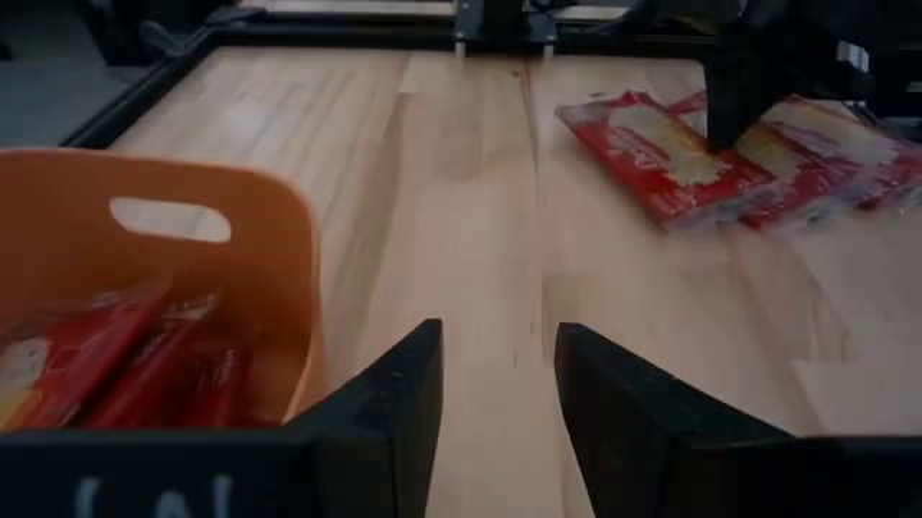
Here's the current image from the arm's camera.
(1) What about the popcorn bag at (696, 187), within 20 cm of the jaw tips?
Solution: No
